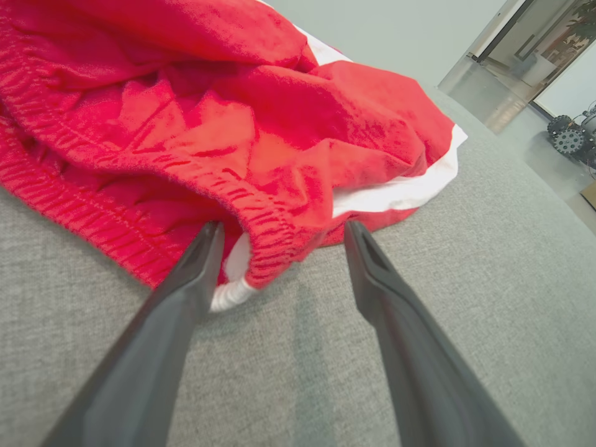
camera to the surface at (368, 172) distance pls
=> 6.3 in
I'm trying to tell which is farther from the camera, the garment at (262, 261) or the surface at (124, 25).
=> The surface at (124, 25)
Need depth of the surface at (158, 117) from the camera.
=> 4.9 in
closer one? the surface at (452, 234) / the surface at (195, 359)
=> The surface at (195, 359)
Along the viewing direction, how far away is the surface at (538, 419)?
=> 6.4 in
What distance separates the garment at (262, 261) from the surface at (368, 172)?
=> 3.6 in
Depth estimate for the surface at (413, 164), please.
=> 7.1 in
